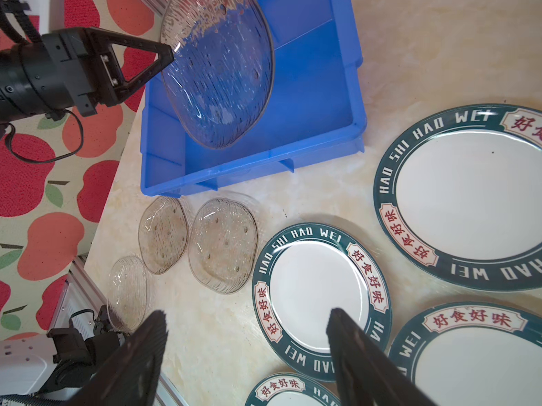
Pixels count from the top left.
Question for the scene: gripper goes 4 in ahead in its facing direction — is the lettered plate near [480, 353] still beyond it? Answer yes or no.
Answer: No
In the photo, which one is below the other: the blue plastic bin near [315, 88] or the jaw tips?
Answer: The jaw tips
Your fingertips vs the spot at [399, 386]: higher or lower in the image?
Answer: Higher
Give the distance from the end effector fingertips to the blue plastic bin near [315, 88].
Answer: ~0.353 m
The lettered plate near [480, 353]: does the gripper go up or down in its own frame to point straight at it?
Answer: Down
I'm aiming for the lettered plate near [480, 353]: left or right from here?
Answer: Right
